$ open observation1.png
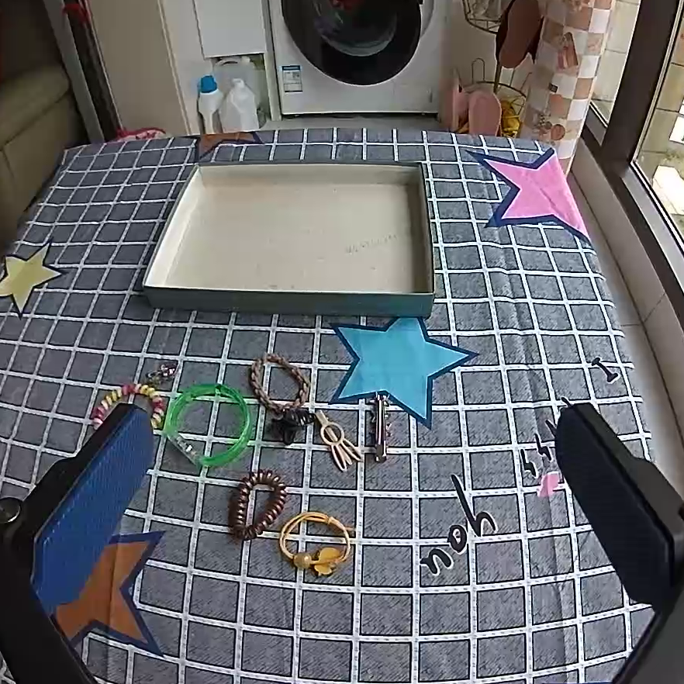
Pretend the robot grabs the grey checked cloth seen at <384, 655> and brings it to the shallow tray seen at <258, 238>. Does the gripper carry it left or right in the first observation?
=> Left
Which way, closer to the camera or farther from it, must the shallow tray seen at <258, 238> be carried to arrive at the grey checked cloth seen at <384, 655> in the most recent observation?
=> Closer
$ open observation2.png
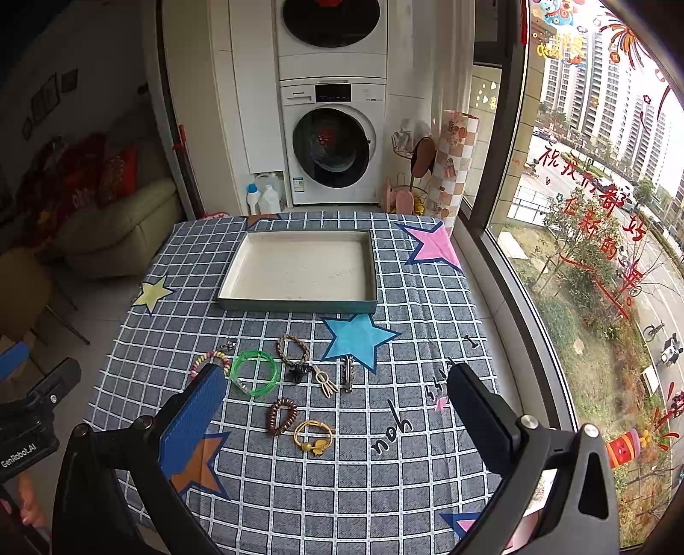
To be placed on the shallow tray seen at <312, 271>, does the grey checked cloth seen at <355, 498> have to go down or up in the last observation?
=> Up
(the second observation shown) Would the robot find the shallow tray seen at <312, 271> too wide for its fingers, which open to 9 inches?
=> Yes
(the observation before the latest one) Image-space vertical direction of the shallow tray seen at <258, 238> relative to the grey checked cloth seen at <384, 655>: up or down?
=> Up
